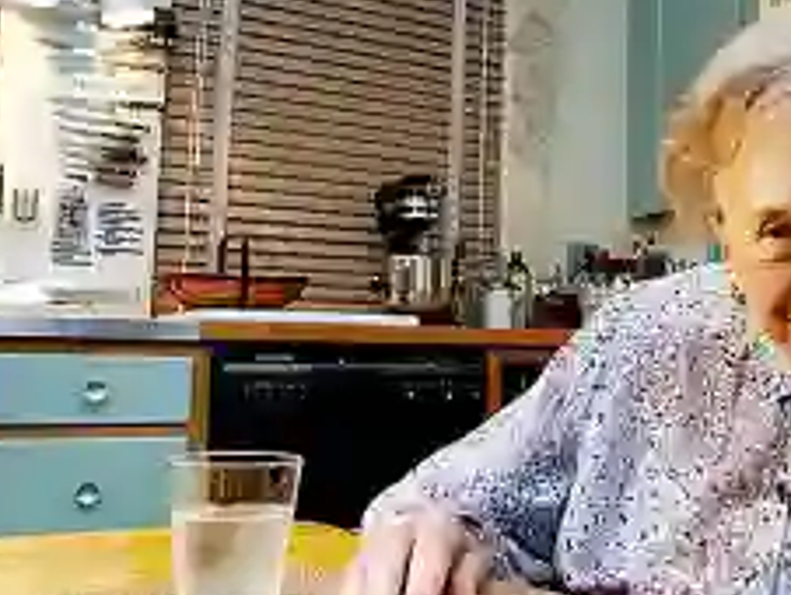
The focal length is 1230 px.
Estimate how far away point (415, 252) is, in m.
3.383
